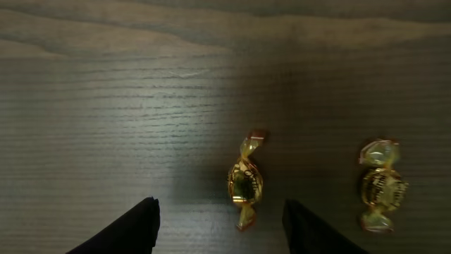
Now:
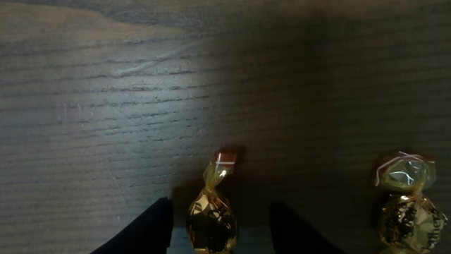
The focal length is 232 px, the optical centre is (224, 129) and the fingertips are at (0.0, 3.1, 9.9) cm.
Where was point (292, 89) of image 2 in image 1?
[304, 93]
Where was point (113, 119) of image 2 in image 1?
[178, 107]
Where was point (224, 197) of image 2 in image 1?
[254, 164]
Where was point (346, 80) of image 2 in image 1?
[340, 88]
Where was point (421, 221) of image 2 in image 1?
[389, 183]
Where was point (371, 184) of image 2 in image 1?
[357, 162]
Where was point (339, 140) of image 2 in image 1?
[334, 129]
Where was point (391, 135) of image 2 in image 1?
[370, 127]
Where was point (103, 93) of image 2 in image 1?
[173, 89]
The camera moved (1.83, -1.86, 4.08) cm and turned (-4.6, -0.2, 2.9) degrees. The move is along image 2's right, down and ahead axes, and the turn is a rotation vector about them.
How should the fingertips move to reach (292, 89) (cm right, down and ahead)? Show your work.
Match in image 1: (304, 93)
Lens distortion: small, but the shift is too small to rely on once the turn is undone
Estimated depth ≈ 9.3 cm
Right of the camera = (x - centre x) · depth / focal length = (292 - 224) · 9.3 / 232 = 2.7 cm
Down from the camera = (y - centre y) · depth / focal length = (89 - 129) · 9.3 / 232 = -1.6 cm
From the fingertips = (right, down, depth) - fingertips = (2.7, -1.6, 9.3) - (0.0, 3.1, 9.9) = (2.7, -4.7, -0.6) cm
Would closing now pinch that exact spot? no
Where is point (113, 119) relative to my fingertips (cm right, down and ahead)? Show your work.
Match in image 1: (178, 107)
Lens distortion: small
With the camera's turn undone = (178, 107) rotated by (4.6, 0.2, -2.9) degrees = (177, 90)
Parallax in x = 177 - 113 = 64 px
Pixels from centre = 177 - 224 = -47 px
Depth = (focal length · move right - pixels from centre · move ahead) / parallax = (232 · 1.83 - (-47) · 4.08) / 64 = (424.56 - (-191.76)) / 64 = 616.32 / 64 = 9.6 cm
Right of the camera = (x - centre x) · depth / focal length = (113 - 224) · 9.6 / 232 = -4.6 cm
Down from the camera = (y - centre y) · depth / focal length = (119 - 129) · 9.6 / 232 = -0.4 cm
From the fingertips = (right, down, depth) - fingertips = (-4.6, -0.4, 9.6) - (0.0, 3.1, 9.9) = (-4.6, -3.5, -0.3) cm
Would closing now pinch that exact spot? no
